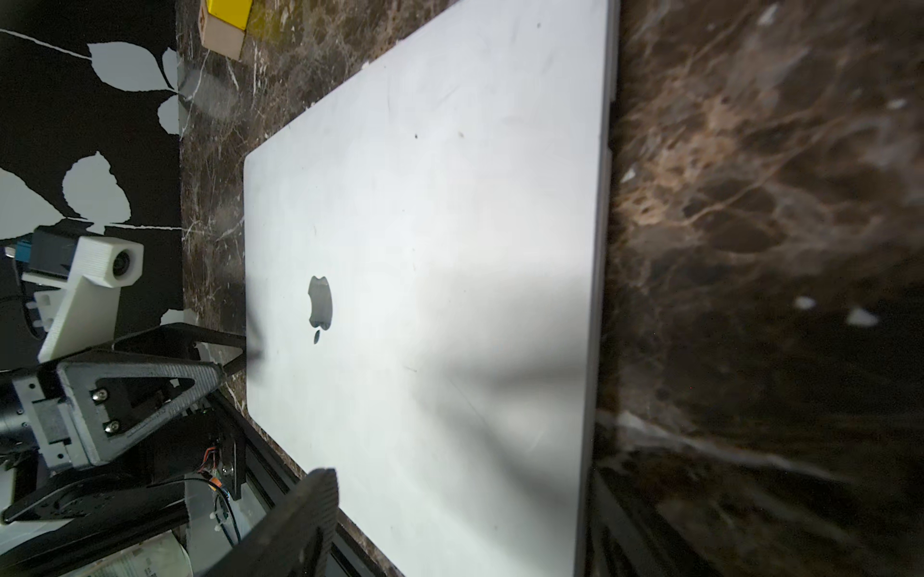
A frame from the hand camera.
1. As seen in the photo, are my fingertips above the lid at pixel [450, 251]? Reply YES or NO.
NO.
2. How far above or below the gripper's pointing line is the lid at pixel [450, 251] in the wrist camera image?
Up 1.9 inches.
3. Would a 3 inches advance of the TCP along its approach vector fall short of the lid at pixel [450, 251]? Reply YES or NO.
NO.
